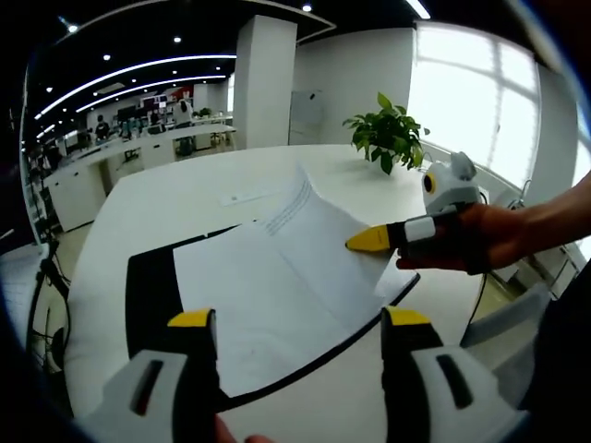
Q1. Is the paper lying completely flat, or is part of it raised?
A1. Part of it is raised, with a sheet curling up on one side.

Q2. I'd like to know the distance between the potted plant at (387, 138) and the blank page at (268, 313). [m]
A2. Somewhere around 0.81 meters.

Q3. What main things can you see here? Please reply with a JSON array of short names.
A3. ["white table", "white paper", "black mat or folder", "green plant", "yellow-tipped grippers", "person's arm", "windows", "white pillar", "ceiling lights"]

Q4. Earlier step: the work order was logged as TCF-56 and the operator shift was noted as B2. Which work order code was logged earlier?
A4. TCF-56

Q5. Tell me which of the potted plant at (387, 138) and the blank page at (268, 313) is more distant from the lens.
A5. Looks like the potted plant.

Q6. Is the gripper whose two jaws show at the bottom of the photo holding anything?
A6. No, nothing appears to be gripped between its two jaws.

